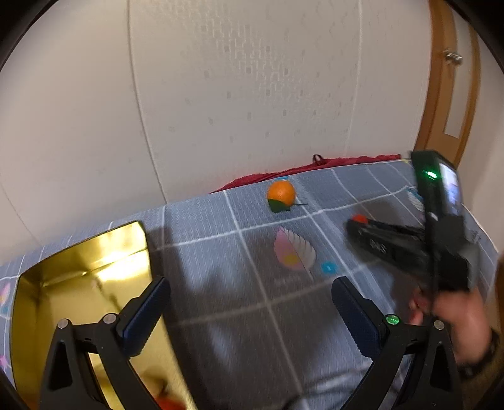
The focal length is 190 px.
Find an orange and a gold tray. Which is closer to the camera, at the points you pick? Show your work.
Orange: at (282, 191), depth ~ 26.5 cm
Gold tray: at (90, 279), depth ~ 19.0 cm
Compare the depths: 19.0 < 26.5
Answer: gold tray
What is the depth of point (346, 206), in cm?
29.1
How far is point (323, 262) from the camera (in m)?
0.220
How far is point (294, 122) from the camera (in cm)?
31.2
